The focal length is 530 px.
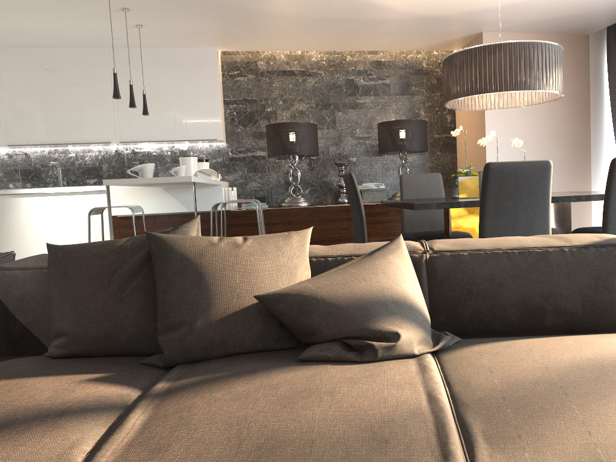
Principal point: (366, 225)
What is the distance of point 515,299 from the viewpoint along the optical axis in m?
1.61

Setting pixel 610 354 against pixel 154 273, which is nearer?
pixel 610 354

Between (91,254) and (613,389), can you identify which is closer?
(613,389)

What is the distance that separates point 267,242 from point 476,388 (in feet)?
2.43

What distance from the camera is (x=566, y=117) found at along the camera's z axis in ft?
19.9

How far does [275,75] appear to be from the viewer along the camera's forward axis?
6382 millimetres

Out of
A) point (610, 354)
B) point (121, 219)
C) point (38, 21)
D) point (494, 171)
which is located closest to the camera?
point (610, 354)

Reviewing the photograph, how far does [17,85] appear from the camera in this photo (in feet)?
18.4

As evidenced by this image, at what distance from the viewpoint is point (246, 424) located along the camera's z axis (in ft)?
3.30

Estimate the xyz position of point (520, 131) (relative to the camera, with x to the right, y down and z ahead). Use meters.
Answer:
(1.73, -1.06, 5.95)

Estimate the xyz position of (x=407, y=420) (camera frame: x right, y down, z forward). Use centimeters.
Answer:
(8, 37, 101)

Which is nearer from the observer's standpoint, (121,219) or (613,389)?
(613,389)

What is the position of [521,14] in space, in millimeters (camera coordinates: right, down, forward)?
(1532, -2088, 5221)

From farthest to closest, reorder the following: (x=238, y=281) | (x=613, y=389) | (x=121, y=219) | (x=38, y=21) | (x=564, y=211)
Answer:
(x=121, y=219)
(x=38, y=21)
(x=564, y=211)
(x=238, y=281)
(x=613, y=389)

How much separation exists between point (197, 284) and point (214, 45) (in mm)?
5062

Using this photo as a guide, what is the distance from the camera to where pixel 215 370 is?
4.11 ft

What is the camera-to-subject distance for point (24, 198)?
5.37 m

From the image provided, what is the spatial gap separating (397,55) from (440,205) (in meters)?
4.06

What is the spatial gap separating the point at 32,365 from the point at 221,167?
5.13 m

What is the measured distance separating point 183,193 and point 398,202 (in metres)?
3.05

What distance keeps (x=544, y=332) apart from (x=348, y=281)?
659 millimetres

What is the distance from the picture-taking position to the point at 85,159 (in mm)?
6075

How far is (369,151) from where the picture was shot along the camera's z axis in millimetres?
6626
